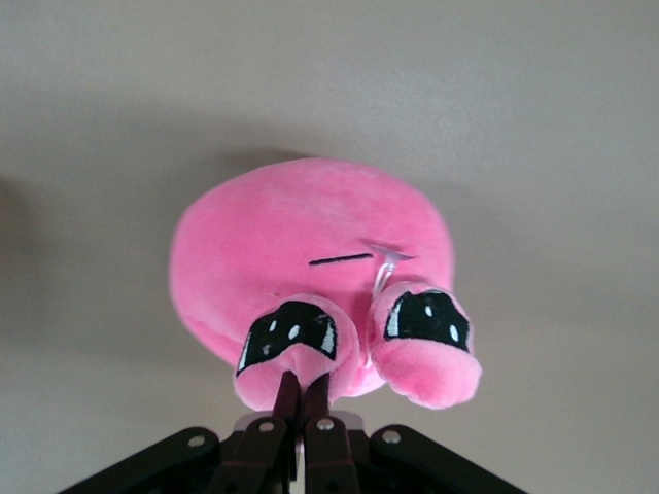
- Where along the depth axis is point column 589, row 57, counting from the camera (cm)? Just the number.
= 35.0
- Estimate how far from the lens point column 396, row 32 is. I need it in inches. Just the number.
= 13.6
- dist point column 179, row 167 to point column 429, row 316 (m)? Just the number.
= 0.303
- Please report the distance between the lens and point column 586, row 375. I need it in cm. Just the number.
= 44.9
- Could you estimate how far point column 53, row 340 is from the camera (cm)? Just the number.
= 44.0
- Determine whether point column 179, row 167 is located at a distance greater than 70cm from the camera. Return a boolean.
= false
